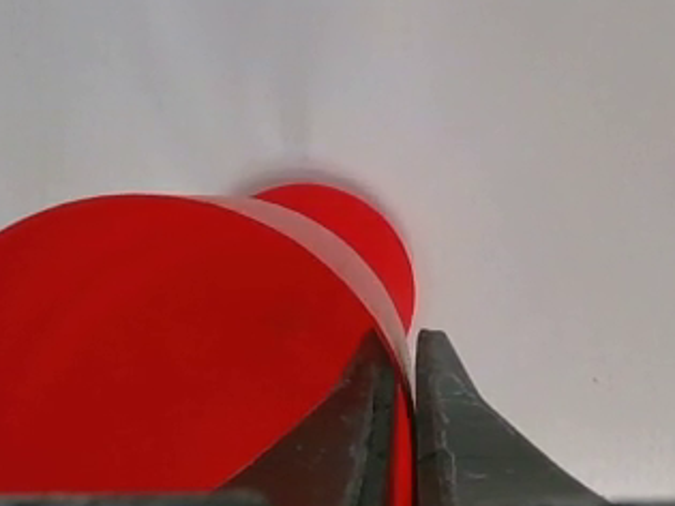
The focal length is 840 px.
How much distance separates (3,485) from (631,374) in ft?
0.717

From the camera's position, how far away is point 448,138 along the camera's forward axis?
0.289 metres

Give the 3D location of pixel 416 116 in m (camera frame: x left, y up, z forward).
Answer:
(-0.028, 0.047, 0.289)

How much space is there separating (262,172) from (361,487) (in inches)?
8.81

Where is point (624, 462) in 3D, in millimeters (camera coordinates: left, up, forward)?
(-105, -76, 296)

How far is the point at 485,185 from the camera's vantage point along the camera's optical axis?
0.949 ft

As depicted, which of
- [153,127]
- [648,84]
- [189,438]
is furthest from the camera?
[153,127]

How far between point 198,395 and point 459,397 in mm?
63

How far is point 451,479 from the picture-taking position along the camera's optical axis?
8.1cm

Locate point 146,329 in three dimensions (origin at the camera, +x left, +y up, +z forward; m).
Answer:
(0.034, -0.014, 0.153)

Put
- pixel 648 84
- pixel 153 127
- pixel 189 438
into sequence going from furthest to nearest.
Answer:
1. pixel 153 127
2. pixel 648 84
3. pixel 189 438

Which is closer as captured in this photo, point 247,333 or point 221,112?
point 247,333

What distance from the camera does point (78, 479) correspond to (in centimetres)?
15.0

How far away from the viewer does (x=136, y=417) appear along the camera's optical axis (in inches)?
6.02

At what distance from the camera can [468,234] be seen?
0.292 m

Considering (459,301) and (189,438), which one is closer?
(189,438)

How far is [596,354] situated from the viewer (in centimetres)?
29.3

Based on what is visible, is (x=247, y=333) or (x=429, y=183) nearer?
(x=247, y=333)

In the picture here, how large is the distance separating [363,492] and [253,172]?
8.87 inches

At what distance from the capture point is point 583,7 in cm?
27.8

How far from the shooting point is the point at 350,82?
29.0cm

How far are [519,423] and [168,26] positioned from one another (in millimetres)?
187
